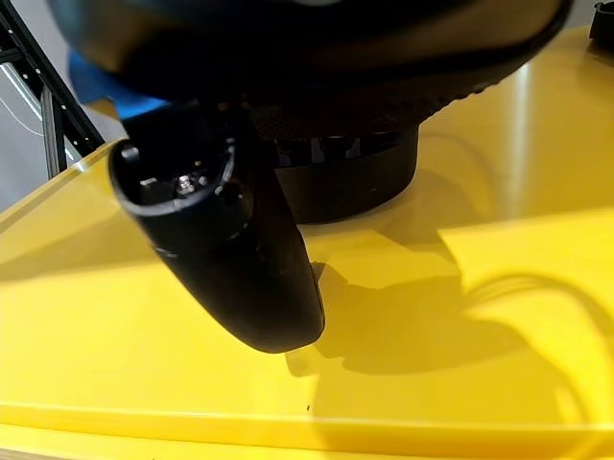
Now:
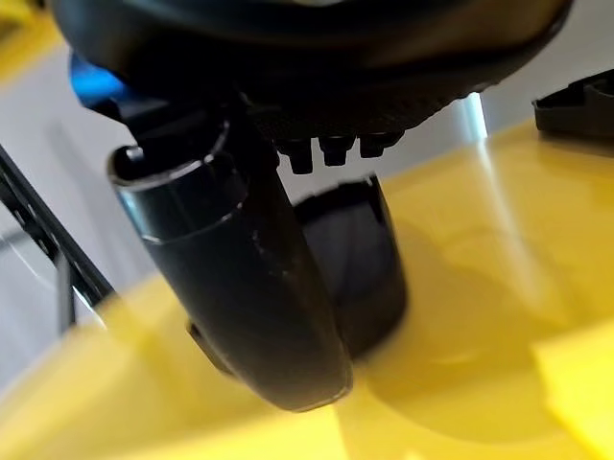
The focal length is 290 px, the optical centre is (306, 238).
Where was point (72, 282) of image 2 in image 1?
[61, 127]
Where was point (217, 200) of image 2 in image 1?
on the gripper
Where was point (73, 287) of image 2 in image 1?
[63, 135]
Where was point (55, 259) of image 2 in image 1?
[40, 97]
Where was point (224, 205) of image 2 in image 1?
on the gripper
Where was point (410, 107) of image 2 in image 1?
on the gripper
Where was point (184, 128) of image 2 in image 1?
on the gripper
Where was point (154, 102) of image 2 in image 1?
on the gripper
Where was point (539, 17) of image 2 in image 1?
on the gripper
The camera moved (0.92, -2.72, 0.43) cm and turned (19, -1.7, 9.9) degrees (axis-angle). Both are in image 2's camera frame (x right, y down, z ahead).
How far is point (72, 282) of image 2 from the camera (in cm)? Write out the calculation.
In image 1: (61, 127)
Lens distortion: small
Corrected for the turn = (61, 127) rotated by (-19, 1.7, -9.9) degrees = (79, 268)
Shift in y = 268 - 282 = -14 px
Pixels from centre = 268 - 238 = 30 px
Depth = (focal length × move down - pixels from centre × move ahead) / shift = (290 × (-2.72) - 30 × 0.43) / (-14) = (-788.8 - 12.9) / (-14) = -801.7 / (-14) = 57.3 cm
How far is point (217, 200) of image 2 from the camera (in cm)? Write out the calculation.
In image 1: it moves with the camera, so can't triangulate
Estimated depth ≈ 5.2 cm
